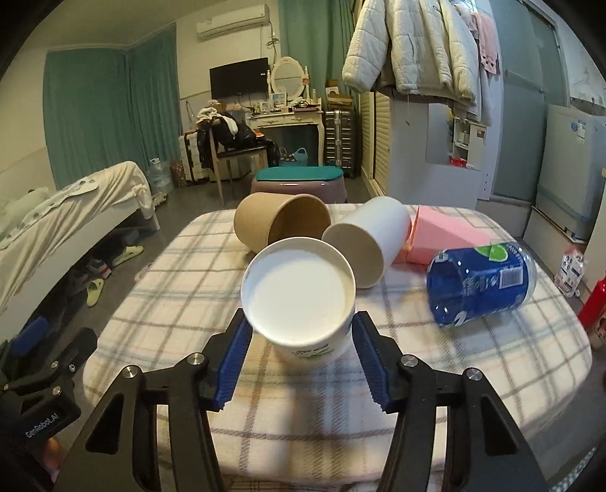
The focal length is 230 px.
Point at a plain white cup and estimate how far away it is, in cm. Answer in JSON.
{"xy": [371, 236], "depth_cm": 19.2}
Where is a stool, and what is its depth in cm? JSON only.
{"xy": [322, 181], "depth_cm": 70.9}
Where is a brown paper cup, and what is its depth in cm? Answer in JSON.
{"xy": [266, 219], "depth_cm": 21.7}
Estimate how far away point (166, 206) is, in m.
2.018
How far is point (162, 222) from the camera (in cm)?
168.6
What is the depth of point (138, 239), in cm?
146.6
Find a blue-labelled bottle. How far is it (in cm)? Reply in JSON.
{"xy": [470, 282], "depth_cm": 14.1}
